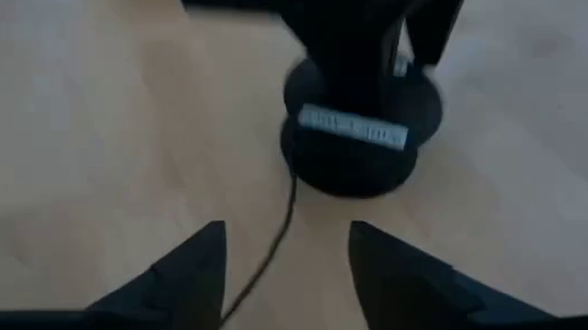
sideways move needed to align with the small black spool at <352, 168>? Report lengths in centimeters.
3.3 centimeters to the right.

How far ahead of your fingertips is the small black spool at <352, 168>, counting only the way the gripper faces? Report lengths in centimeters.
5.7 centimeters.

